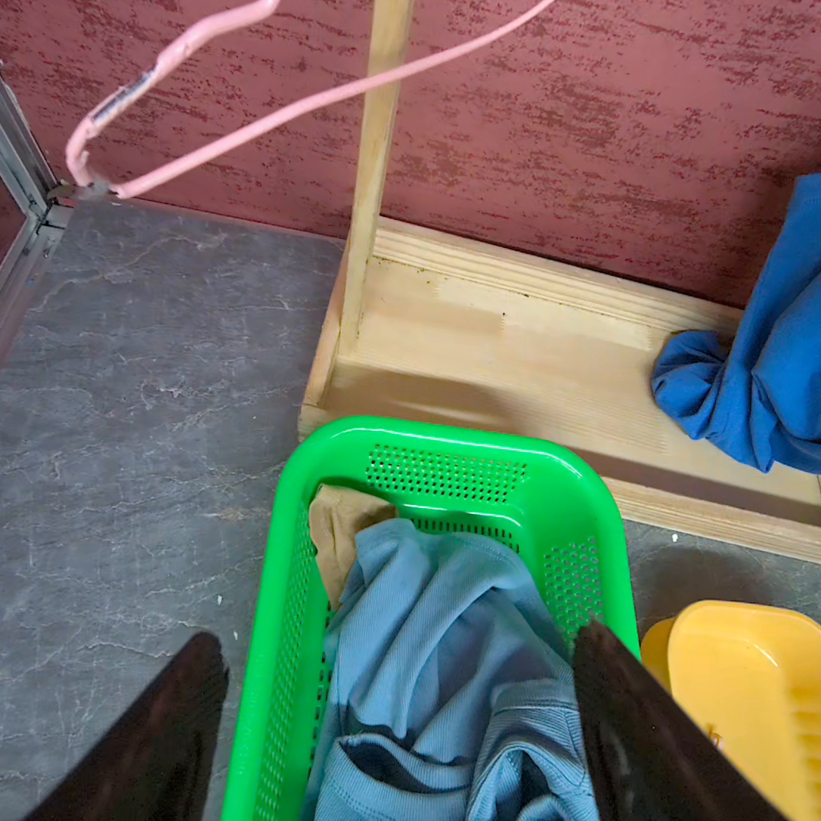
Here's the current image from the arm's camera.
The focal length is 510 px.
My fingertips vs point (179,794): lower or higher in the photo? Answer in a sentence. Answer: In the photo, the fingertips appear higher than point (179,794).
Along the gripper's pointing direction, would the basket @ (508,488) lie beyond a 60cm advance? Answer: No.
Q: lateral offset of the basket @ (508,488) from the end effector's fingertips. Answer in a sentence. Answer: To be in line with the basket @ (508,488), the fingertips should slide 3.8in to the right.
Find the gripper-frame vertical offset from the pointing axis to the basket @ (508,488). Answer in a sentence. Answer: The TCP, moving up or down in the gripper's frame to center on the basket @ (508,488), needs to go 8.2in down.
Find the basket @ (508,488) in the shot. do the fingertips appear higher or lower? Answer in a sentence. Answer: The fingertips are lower in the shot.
